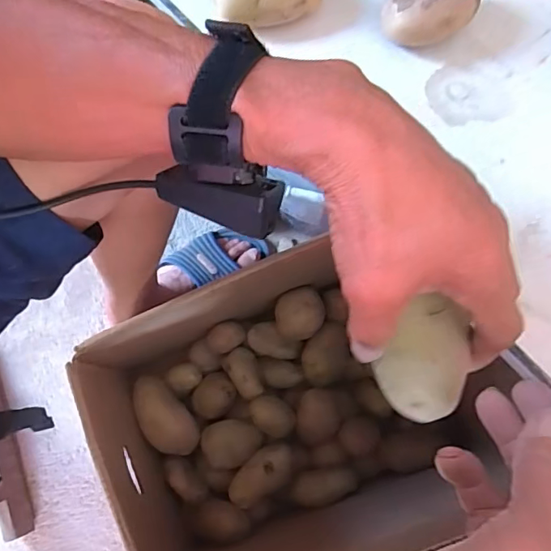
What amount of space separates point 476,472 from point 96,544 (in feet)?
2.032

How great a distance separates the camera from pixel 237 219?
28.7cm

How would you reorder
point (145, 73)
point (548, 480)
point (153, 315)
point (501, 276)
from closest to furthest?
1. point (548, 480)
2. point (145, 73)
3. point (501, 276)
4. point (153, 315)

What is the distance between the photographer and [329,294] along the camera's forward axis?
0.706m

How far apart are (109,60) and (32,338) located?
0.629 metres

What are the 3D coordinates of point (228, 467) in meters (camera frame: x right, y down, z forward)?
(-0.062, 0.241, 0.619)

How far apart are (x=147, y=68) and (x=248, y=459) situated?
508 millimetres

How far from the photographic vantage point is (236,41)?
0.775 feet

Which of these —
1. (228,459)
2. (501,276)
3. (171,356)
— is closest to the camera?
(501,276)

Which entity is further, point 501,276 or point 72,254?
point 72,254

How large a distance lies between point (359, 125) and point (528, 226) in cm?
19.6

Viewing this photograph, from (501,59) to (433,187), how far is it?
0.738 feet

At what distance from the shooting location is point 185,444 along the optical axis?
615mm

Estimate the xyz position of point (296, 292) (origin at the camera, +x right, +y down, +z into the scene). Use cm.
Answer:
(2.1, 2.3, 64.6)

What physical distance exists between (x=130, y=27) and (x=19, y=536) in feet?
2.333

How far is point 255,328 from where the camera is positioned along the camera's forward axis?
0.674 metres

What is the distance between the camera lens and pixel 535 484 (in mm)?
204

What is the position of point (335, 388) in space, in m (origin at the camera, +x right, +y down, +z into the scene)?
(0.074, 0.149, 0.672)

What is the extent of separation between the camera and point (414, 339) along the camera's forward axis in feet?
0.949

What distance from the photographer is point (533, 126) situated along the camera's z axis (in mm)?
386

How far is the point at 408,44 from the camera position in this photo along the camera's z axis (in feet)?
1.291

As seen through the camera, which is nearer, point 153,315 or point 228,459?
point 153,315

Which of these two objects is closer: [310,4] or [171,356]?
[310,4]
